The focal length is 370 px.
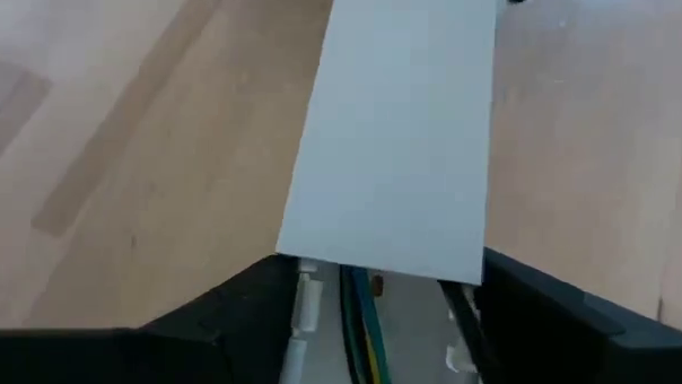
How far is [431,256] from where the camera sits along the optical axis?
83 millimetres

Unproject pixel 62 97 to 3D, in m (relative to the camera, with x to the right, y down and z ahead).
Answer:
(-0.116, -0.039, 0.152)

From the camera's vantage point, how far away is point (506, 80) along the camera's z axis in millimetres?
161

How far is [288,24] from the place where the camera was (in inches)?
6.56

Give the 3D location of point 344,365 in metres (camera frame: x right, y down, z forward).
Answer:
(0.001, 0.059, 0.123)

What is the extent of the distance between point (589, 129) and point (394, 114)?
110mm

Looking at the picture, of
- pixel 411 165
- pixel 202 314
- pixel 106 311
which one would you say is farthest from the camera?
pixel 106 311

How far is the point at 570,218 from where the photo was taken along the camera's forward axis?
0.142m

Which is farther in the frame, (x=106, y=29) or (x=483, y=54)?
(x=106, y=29)

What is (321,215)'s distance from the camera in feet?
0.285

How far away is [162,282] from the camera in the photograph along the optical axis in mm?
130

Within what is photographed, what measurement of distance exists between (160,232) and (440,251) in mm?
104

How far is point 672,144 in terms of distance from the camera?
0.154m

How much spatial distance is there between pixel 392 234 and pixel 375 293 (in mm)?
53

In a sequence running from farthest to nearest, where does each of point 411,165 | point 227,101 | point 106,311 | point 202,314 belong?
point 227,101
point 106,311
point 411,165
point 202,314

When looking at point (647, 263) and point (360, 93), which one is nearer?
point (360, 93)

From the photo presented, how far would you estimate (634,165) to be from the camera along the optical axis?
5.92 inches

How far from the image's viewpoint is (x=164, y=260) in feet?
0.434

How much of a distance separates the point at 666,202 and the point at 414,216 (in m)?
0.129

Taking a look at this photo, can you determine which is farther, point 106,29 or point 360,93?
point 106,29

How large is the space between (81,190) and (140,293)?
0.048 meters

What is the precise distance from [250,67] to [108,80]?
0.060 meters

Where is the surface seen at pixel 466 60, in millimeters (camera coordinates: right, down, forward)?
(34, -35, 99)
